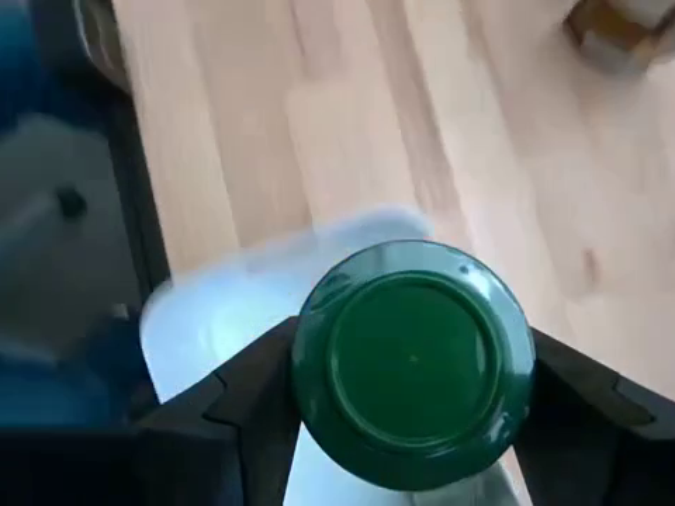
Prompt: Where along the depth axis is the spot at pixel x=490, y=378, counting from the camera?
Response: 0.075 meters

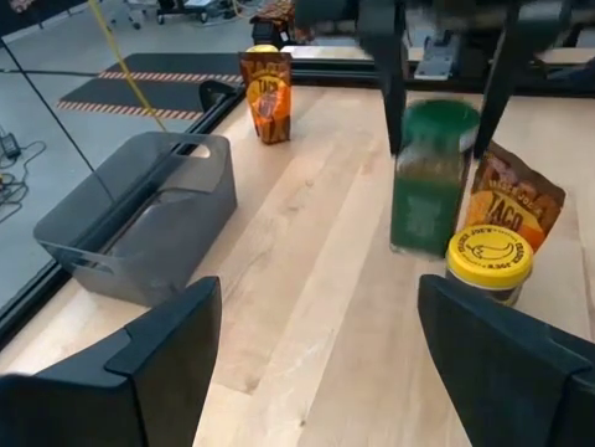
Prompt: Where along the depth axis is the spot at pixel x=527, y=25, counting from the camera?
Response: 0.209 meters

